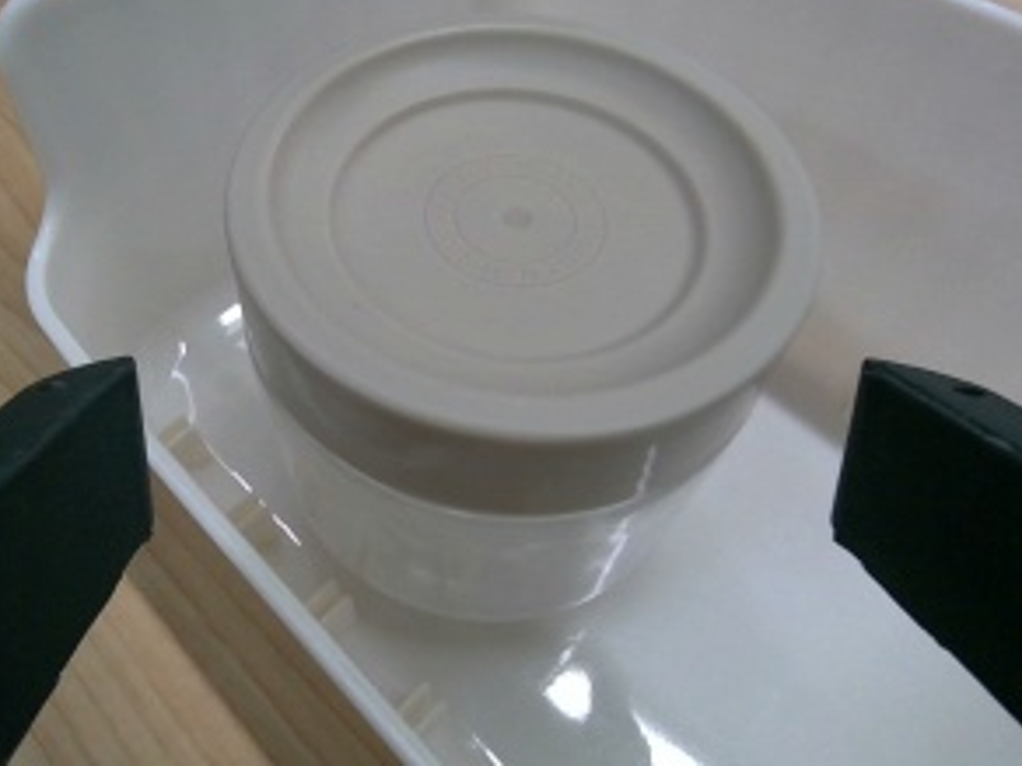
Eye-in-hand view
(1) Quick check: width of the round lid? I need it in meters.
Solution: 0.075 metres
(2) Estimate depth: the round lid. I need it in meters.
Solution: 0.108 metres
